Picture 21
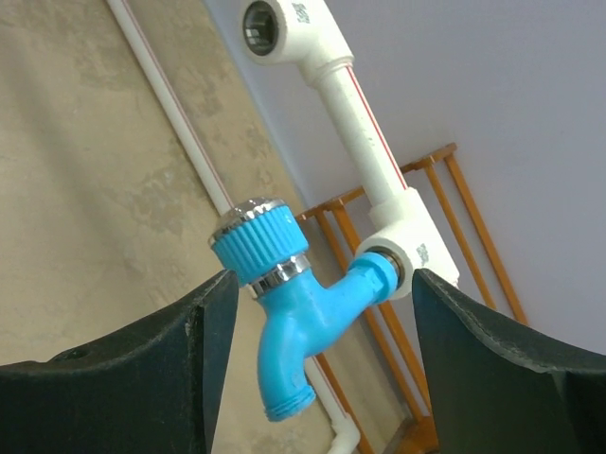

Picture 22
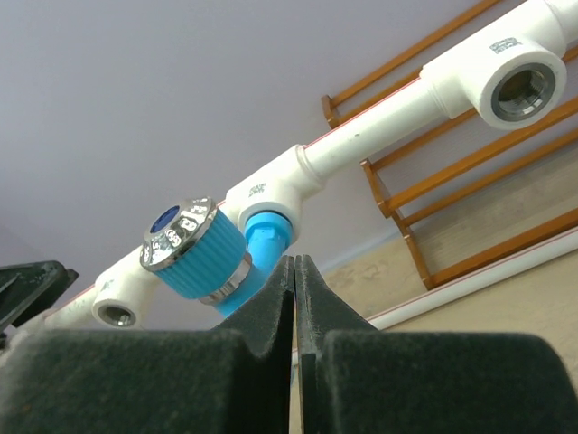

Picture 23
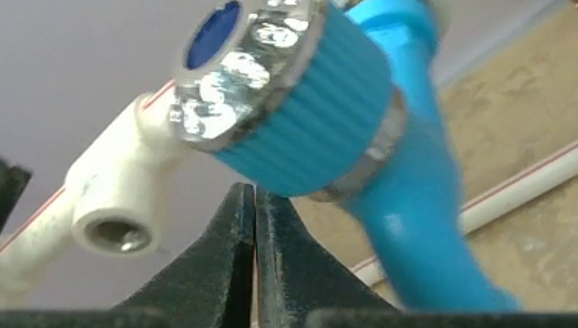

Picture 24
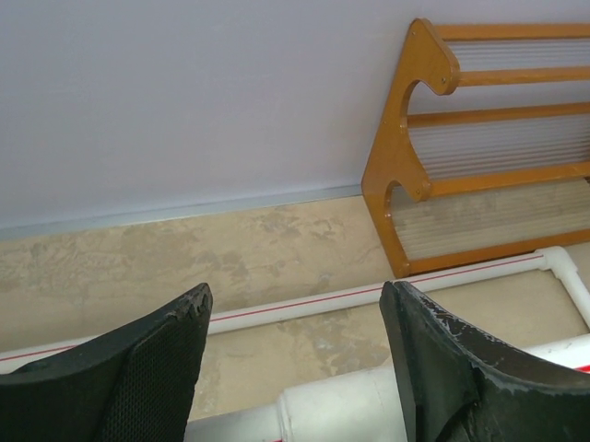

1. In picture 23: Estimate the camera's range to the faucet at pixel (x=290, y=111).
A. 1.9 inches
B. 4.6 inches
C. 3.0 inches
B
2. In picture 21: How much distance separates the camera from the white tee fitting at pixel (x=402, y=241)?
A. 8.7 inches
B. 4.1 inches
A
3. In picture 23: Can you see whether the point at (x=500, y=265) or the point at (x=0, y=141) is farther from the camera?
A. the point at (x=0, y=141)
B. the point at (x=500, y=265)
A
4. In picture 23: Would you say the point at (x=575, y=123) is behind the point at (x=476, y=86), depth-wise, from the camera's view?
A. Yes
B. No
B
